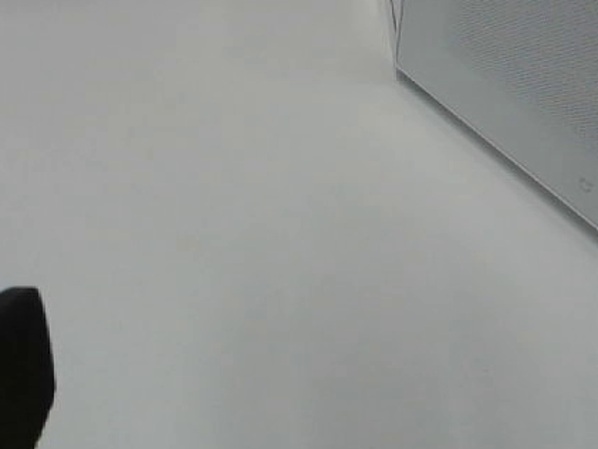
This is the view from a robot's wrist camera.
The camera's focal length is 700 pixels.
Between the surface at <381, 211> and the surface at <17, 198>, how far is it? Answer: Around 23.4 cm
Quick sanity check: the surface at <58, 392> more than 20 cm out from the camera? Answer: Yes
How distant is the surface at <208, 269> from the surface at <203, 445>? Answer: Around 10.4 cm
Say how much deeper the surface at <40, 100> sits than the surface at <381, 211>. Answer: Around 8.0 cm
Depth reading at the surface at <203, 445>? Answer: Around 35.8 cm
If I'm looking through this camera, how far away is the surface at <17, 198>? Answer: Around 46.4 cm
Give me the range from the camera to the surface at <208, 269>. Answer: Around 42.3 cm
